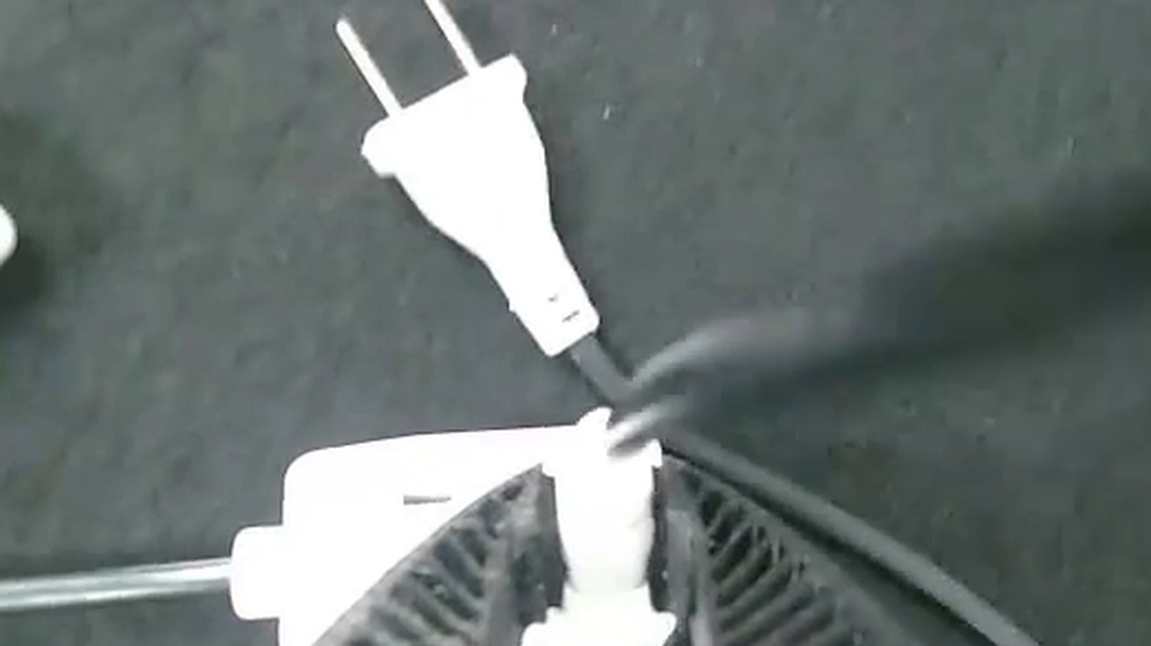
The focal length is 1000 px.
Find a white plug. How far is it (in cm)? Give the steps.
Pixel: (461, 146)
Opposite edges: (408, 191), (543, 151)
Size in the image = √((543 − 408)² + (191 − 151)²) = 141 px
Real size ≈ 2.0 cm
Depth = focal length × real size ÷ size in the image = 1000 × 2.0 ÷ 141 = 14.2 cm
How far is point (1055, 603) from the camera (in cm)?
15.0
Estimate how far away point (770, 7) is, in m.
0.15
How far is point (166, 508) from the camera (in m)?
0.14
